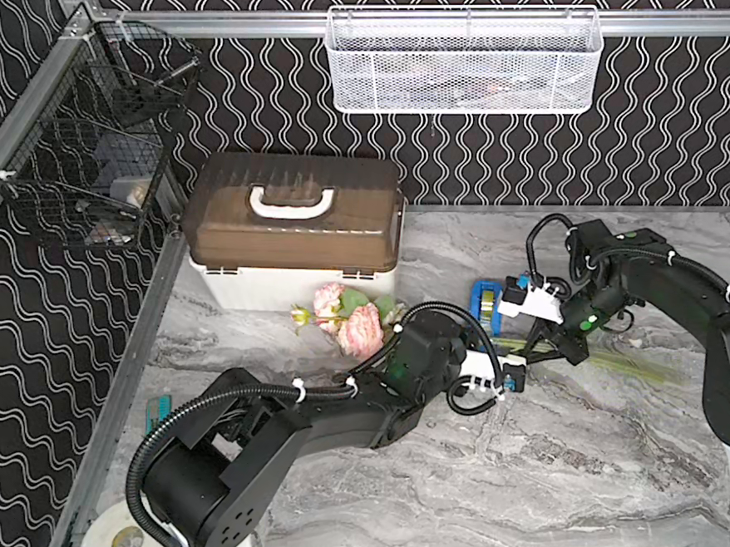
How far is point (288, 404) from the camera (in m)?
0.539
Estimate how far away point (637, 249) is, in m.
0.744
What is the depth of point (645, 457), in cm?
91.0
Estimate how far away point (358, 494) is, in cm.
88.0
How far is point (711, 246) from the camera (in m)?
1.173
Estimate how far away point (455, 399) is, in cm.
82.9
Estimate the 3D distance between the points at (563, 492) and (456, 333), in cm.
31.9
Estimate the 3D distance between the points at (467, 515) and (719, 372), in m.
0.430
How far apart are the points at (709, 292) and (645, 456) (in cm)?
36.2
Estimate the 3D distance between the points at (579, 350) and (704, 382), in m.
0.260
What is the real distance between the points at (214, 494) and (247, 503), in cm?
2.6
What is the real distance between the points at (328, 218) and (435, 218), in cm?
32.1
